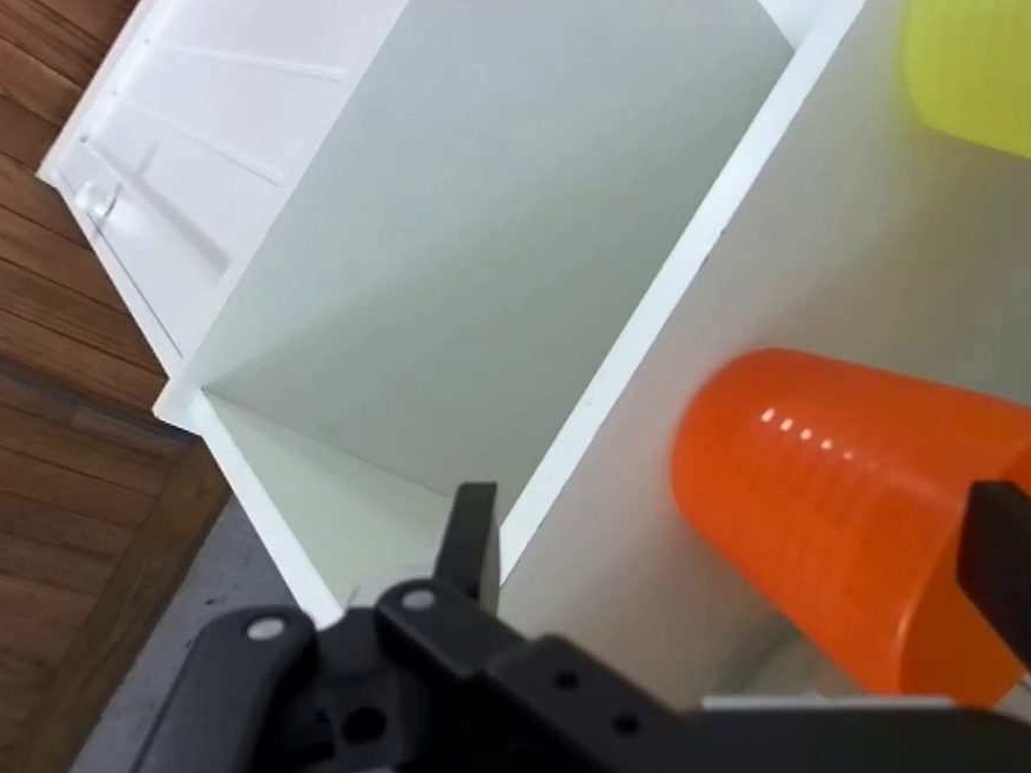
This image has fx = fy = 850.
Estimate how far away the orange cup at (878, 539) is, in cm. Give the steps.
True size ≈ 7.1 cm
Edges: (848, 671), (916, 379)
Size in the image = √((916 - 848)² + (671 - 379)²) = 300 px
Distance = focal length · true size / size in the image = 850 · 7.1 / 300 = 20.1 cm
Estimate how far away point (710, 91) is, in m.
0.492
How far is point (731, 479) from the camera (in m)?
0.215
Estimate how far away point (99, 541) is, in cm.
129.6
